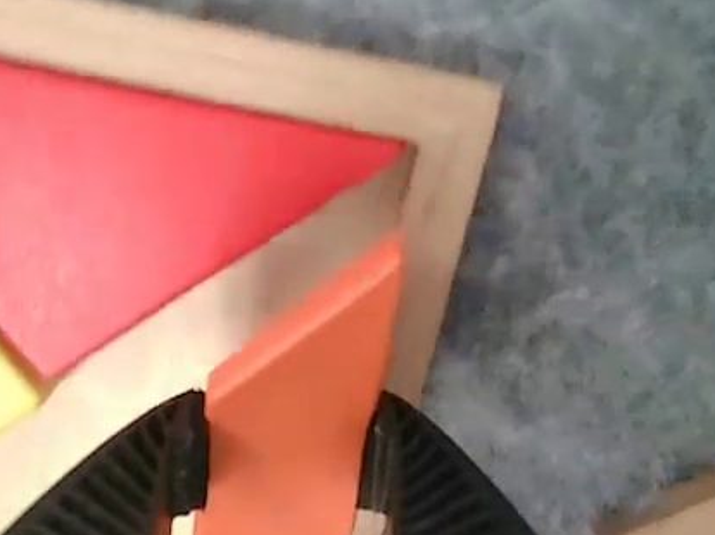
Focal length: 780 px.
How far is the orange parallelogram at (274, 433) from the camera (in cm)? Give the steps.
Real span ≈ 2.3 cm
Opposite edges: (206, 420), (362, 451)
Span in pixels = √((362 - 206)² + (451 - 420)²) = 159 px
Distance = focal length × real span / span in pixels = 780 × 2.3 / 159 = 11.3 cm
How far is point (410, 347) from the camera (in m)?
0.128
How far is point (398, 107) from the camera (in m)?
0.115
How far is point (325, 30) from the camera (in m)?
0.121
